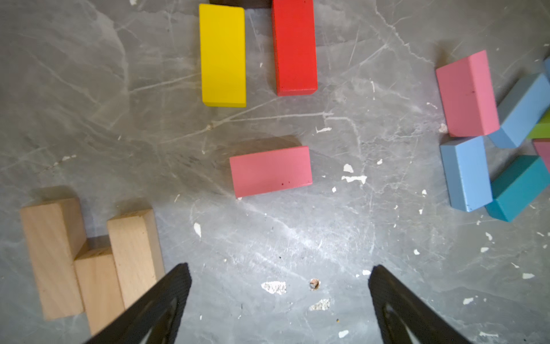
**what in-plane offset gets the end effector aligned with the yellow block at x=223, y=54 in the wrist cam view
a. left 1.5 in, then down 3.6 in b. left 1.5 in, then up 3.6 in c. right 1.5 in, then up 3.6 in d. right 1.5 in, then down 3.6 in**
b.

**How far ahead of the fingertips is the red block at x=295, y=47, measured along the gripper's pointing direction?
a. 3.9 in b. 12.2 in c. 6.9 in**
a.

**pointing at the red block at x=295, y=47: required horizontal and vertical move
a. right 0.5 in, then up 3.8 in b. right 0.5 in, then down 3.8 in**
a.

